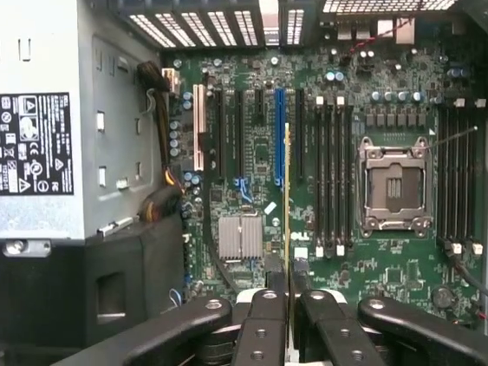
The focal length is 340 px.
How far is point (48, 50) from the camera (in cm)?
21.0
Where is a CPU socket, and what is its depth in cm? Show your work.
Pixel: (395, 188)
Edges: (395, 147), (395, 229)
Size in pixels = 229 − 147 = 82 px
Real size ≈ 8.4 cm
Distance = focal length × real size ÷ size in pixels = 340 × 8.4 ÷ 82 = 34.8 cm
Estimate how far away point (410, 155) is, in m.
0.345
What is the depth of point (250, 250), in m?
0.350
